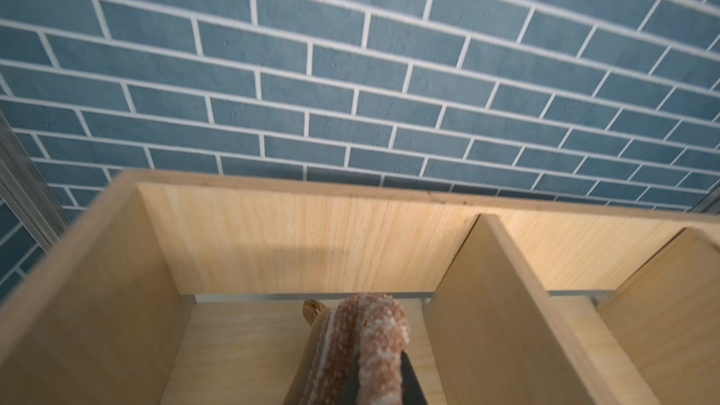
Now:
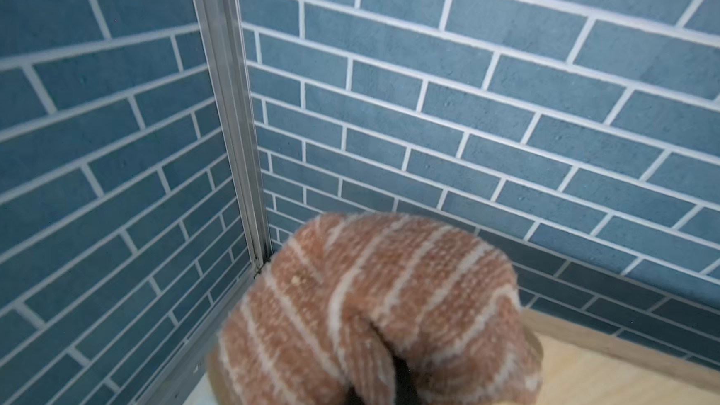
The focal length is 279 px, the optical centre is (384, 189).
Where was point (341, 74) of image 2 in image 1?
[92, 22]
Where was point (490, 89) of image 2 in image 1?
[260, 24]
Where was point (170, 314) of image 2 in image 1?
out of view
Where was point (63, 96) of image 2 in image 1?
out of view
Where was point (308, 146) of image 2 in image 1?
[87, 118]
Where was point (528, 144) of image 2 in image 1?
[313, 74]
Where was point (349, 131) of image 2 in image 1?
[132, 90]
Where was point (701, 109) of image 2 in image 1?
[415, 25]
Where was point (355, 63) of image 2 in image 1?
[105, 6]
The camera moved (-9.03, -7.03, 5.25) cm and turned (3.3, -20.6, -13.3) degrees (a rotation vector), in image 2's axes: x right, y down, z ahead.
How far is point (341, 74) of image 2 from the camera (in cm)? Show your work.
In image 1: (92, 22)
Lens distortion: small, but non-square pixels can throw off triangulation
Depth: about 33.8 cm
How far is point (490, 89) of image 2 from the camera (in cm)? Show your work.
In image 1: (260, 24)
Lens distortion: small, but non-square pixels can throw off triangulation
Depth: about 29.4 cm
